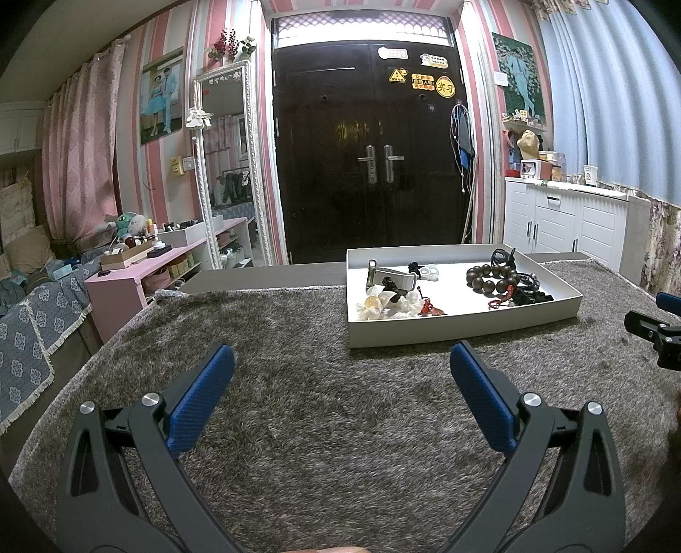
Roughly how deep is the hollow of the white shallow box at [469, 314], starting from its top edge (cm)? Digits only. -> 3.1
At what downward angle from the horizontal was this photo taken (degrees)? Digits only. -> 22
